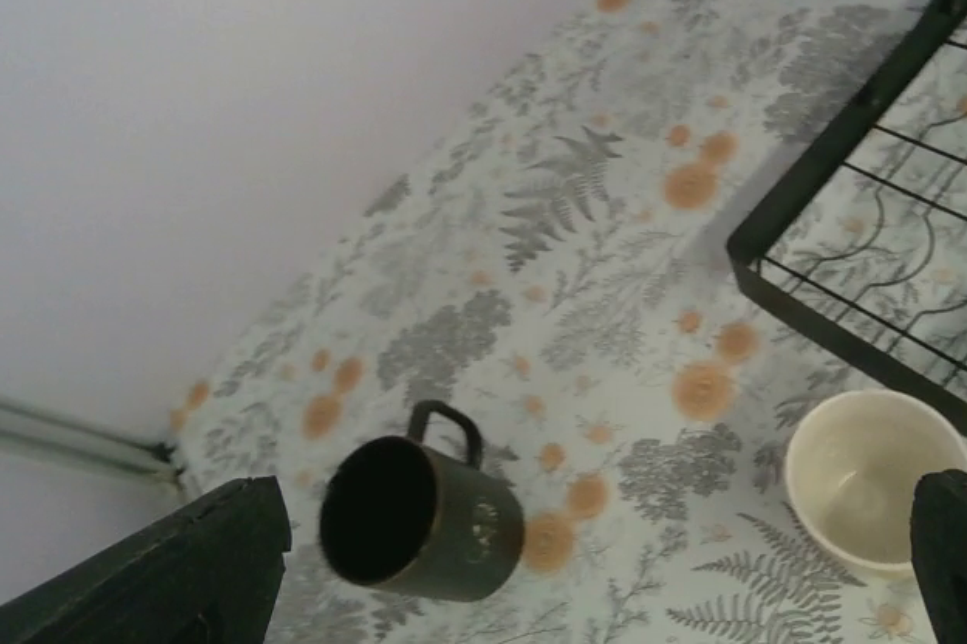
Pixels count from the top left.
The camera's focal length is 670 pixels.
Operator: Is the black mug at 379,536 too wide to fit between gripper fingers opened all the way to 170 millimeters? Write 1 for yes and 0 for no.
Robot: 0
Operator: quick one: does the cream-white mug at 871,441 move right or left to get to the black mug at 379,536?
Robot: left
